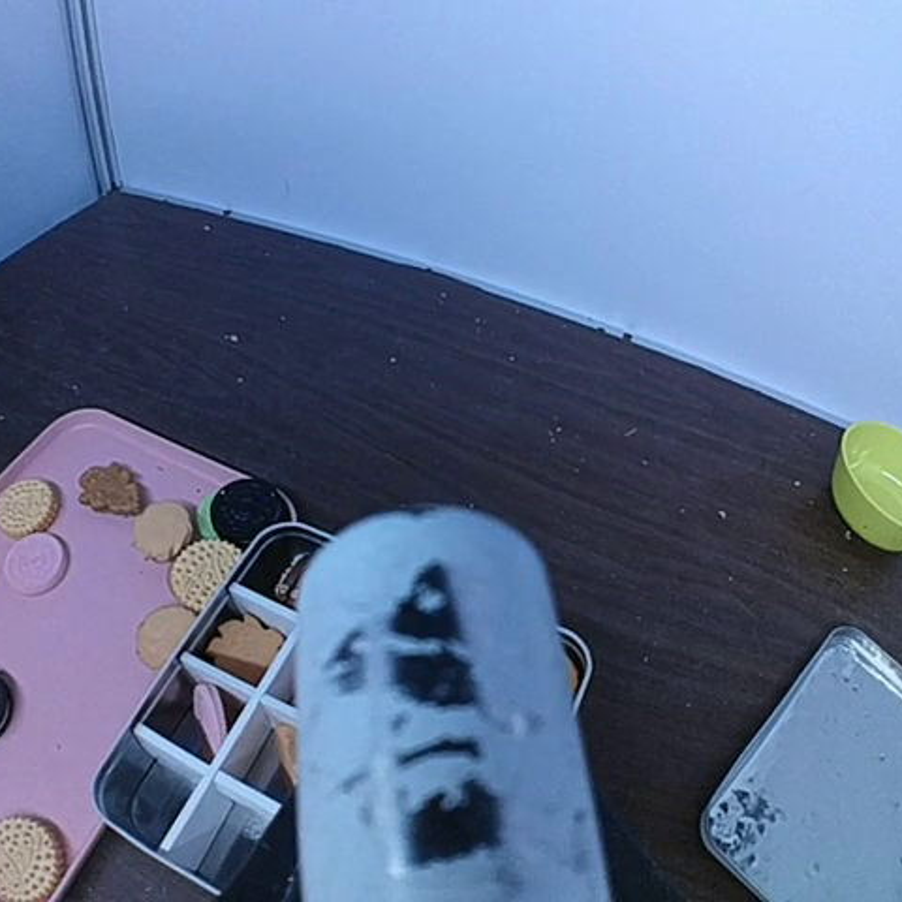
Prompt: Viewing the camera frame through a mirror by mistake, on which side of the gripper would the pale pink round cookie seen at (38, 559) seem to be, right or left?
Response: right

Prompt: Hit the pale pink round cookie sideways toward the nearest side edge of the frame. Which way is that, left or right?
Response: left

